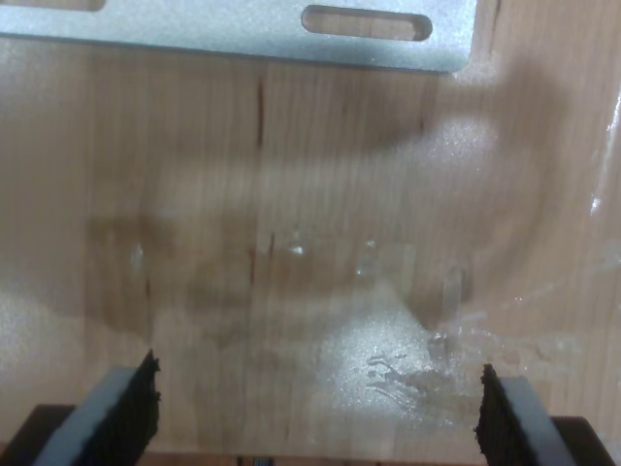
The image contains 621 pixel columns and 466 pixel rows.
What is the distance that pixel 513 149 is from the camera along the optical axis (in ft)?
0.532

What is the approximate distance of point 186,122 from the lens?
0.156 m

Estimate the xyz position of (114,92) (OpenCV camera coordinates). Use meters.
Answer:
(-0.052, -0.036, 0.153)

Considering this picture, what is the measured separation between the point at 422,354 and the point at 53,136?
11.9 centimetres

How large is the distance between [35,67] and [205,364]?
92 mm

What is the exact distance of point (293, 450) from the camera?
181mm

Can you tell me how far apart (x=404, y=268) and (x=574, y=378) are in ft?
0.211

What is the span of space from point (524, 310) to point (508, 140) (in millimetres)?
50

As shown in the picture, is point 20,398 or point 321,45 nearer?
point 321,45

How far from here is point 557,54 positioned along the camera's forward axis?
157 mm

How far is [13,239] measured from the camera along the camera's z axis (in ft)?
0.525

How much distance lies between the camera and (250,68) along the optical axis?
0.154 m

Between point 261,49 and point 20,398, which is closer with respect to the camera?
point 261,49

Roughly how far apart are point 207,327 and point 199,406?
0.025 m

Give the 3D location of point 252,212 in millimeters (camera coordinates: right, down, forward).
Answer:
(-18, -5, 162)

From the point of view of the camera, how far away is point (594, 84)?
0.159 metres

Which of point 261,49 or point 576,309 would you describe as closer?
point 261,49

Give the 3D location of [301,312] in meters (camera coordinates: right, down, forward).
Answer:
(-0.005, 0.023, 0.170)

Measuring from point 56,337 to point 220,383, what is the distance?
48 millimetres

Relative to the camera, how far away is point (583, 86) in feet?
0.523

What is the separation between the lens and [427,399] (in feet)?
0.587
